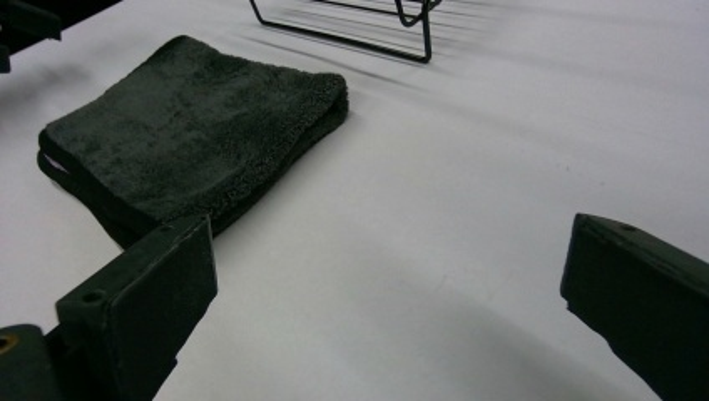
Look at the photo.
Between the surface at (127, 326) and the surface at (176, 142), the one closer to the camera is the surface at (127, 326).
Measured from the camera, the surface at (86, 64) is 39.1 cm away.
The depth gap between the surface at (201, 229) and the farther surface at (494, 71) is 14.5 cm.
